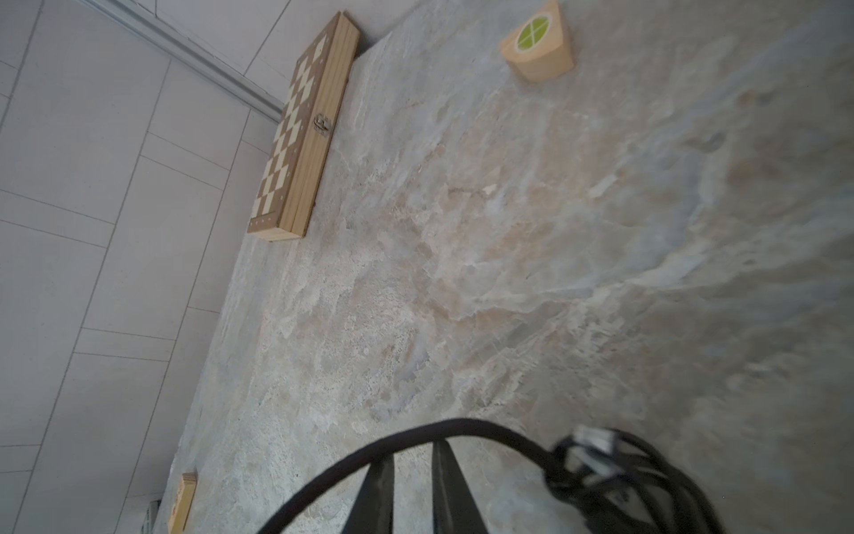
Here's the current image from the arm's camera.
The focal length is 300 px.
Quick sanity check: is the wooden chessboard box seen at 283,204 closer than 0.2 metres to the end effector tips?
No
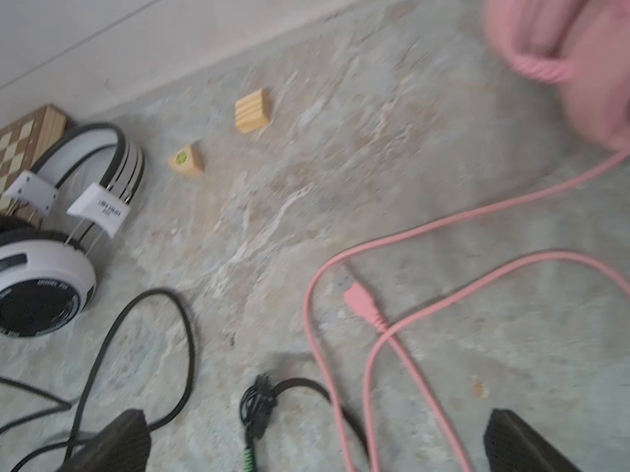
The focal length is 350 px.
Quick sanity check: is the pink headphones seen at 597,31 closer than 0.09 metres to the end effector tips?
No
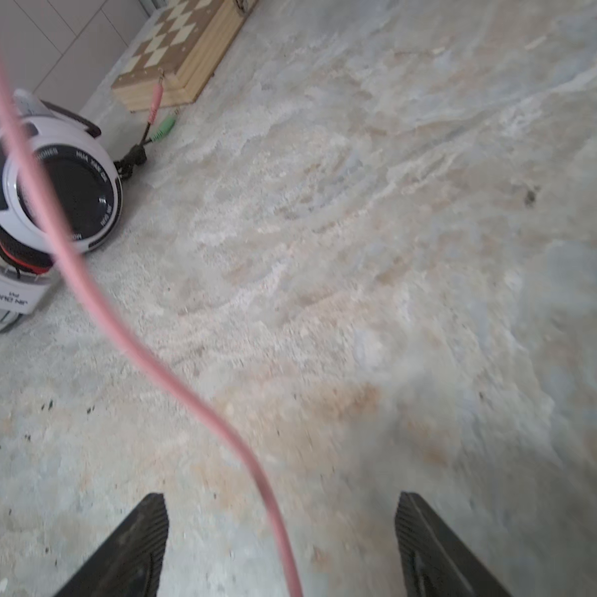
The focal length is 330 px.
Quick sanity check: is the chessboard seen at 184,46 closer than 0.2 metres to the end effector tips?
No
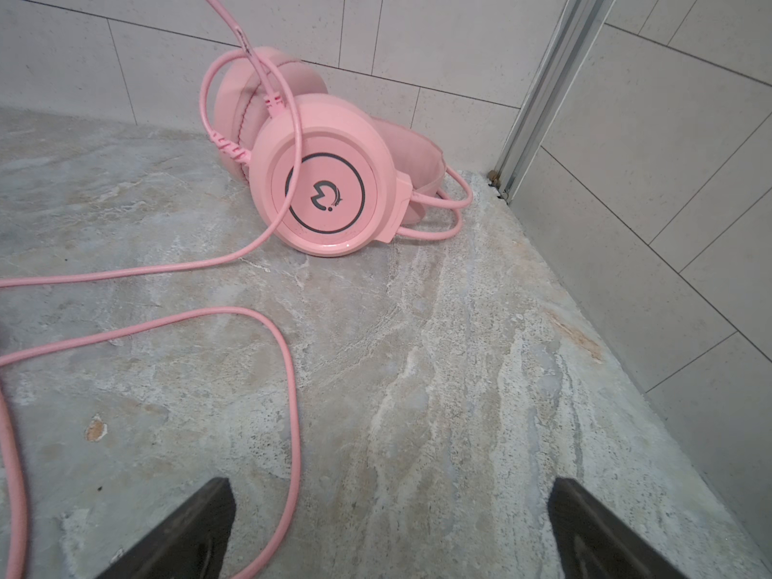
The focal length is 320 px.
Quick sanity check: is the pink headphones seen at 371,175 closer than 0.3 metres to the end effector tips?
Yes
